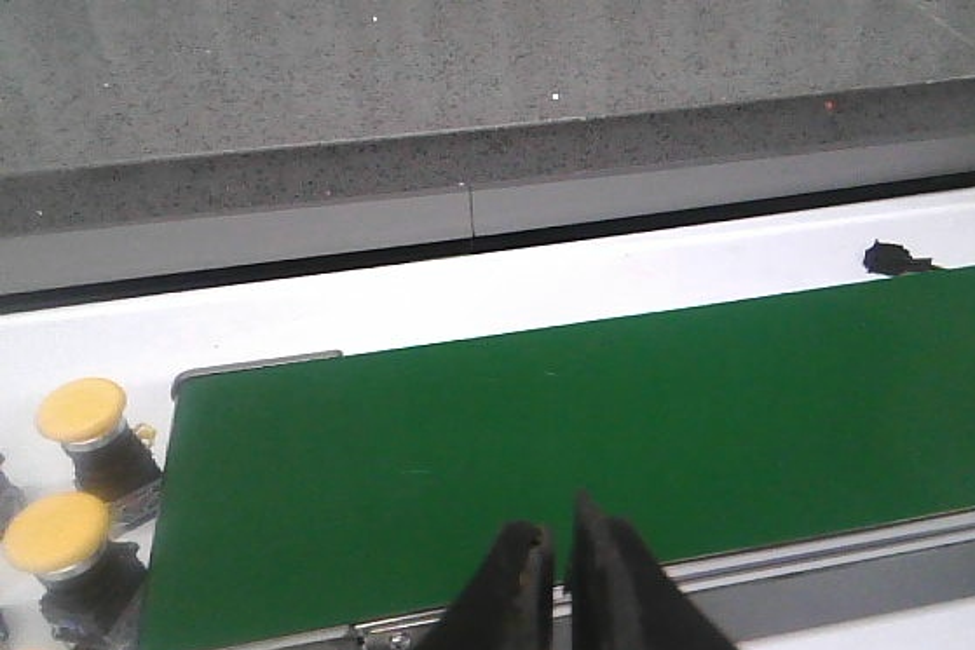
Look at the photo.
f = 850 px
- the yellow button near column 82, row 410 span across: 1.4 inches
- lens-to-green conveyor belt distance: 14.2 inches
